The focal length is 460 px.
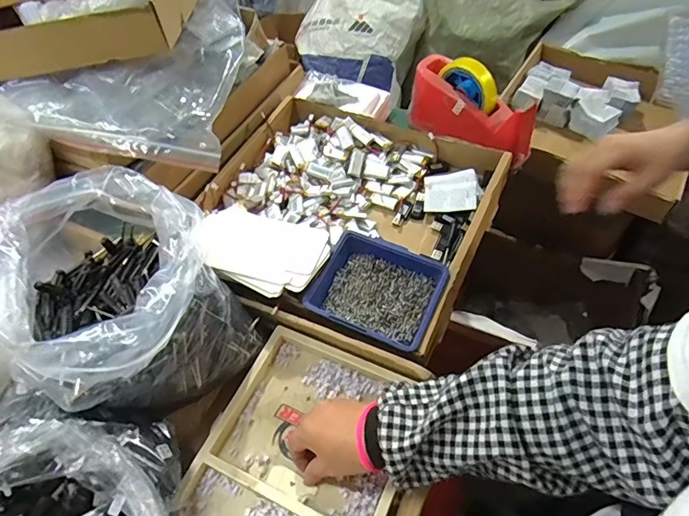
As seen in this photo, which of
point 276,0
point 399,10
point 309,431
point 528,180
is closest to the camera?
point 309,431

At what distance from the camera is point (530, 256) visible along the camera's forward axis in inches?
44.68

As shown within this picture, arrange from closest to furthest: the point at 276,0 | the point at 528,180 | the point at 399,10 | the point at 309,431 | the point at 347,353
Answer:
the point at 309,431
the point at 347,353
the point at 528,180
the point at 399,10
the point at 276,0

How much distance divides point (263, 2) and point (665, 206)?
1591mm

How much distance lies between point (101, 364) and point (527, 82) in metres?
0.98

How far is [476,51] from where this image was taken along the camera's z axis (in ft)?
4.58

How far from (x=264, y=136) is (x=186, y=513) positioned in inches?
20.57

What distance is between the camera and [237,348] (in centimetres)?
50.9

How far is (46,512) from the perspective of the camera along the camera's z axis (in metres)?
0.44

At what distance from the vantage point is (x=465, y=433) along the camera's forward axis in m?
0.36

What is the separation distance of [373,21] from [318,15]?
0.623 feet

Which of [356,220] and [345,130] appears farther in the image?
[345,130]

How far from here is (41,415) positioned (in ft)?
1.52

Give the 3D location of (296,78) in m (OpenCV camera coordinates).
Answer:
(-0.086, -0.320, 0.828)

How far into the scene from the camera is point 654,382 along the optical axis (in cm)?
27.3

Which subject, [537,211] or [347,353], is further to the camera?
[537,211]

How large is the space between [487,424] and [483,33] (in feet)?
4.31

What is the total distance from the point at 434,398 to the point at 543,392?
0.09 metres

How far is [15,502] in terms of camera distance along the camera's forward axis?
43.1 centimetres

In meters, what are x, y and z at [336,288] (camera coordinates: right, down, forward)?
(-0.010, 0.038, 0.568)

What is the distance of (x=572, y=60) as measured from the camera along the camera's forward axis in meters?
1.08

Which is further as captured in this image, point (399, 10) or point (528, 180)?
point (399, 10)

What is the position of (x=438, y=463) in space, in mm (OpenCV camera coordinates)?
(74, 160, 363)
